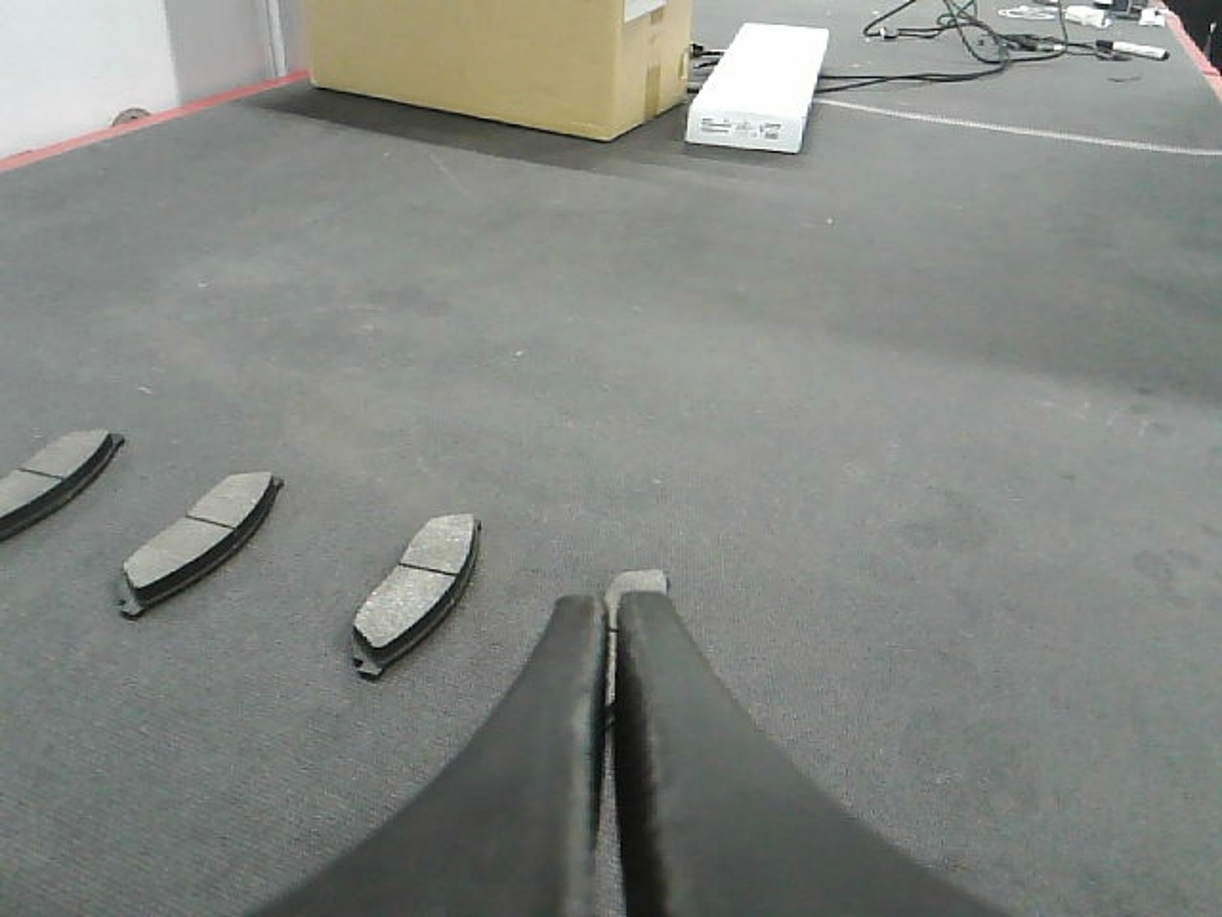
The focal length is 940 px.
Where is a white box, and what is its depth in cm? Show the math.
Pixel: (753, 106)
Opposite edges: (706, 81), (813, 91)
Size in pixels = √((813 − 706)² + (91 − 81)²) = 107 px
Real size ≈ 13.6 cm
Distance = focal length × real size / size in pixels = 940 × 13.6 / 107 = 119.5 cm
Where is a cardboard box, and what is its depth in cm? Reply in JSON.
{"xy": [587, 67], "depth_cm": 111.2}
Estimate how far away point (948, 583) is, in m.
0.498
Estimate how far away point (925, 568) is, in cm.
50.8
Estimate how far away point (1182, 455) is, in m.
0.612
